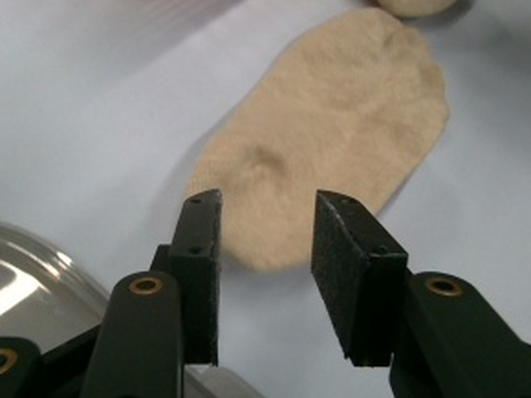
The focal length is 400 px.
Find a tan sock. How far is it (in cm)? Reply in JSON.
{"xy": [335, 125], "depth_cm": 18.3}
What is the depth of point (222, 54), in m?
0.187
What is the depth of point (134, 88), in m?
0.167
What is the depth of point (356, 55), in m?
0.202
